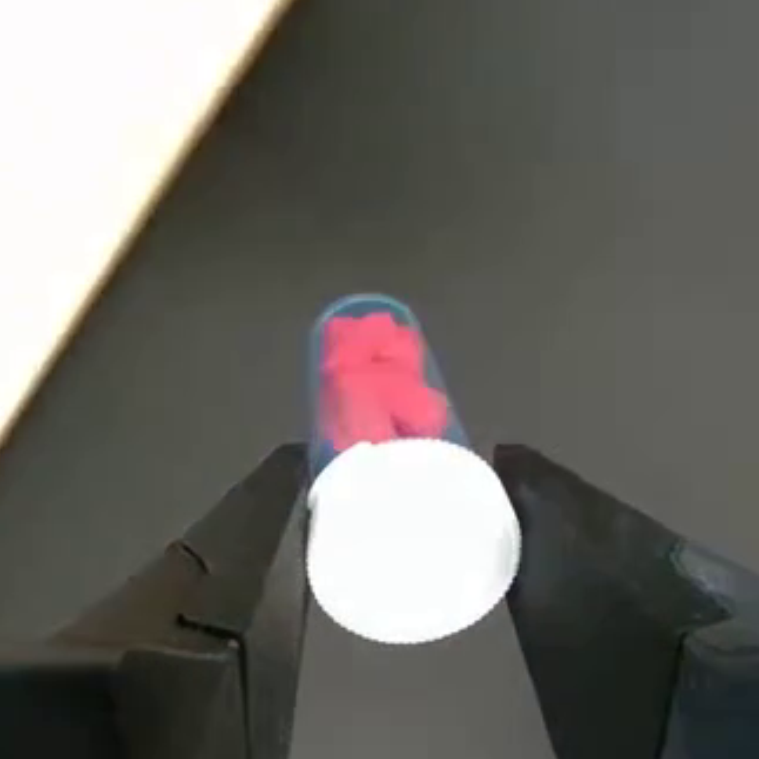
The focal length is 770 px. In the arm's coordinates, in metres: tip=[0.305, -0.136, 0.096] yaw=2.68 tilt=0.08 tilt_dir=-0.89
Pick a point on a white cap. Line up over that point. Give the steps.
White cap: at (412, 548)
Spot straight below the gripper: (419, 491)
Gap right in the picture ~ -0.001 m
Gap up in the picture ~ 0.004 m
Picture right, in the arm's axes = (cos(yaw), sin(yaw)) = (cos(2.68), sin(2.68)) = (-0.895, 0.445)
Picture up, in the arm's axes = (-sin(yaw), cos(yaw)) = (-0.445, -0.895)
Move = gap right * picture right + gap up * picture up = -0.001 * (-0.895, 0.445) + 0.004 * (-0.445, -0.895) = (-0.001, -0.004) m
Target = tip + move = (0.305, -0.136) + (-0.001, -0.004) = (0.304, -0.140) m
Distance to move = sqrt((-0.001)**2 + (-0.004)**2) = 0.004 m
Lined up to begin with (within 0.02 m)? 0.004 < 0.02, so yes
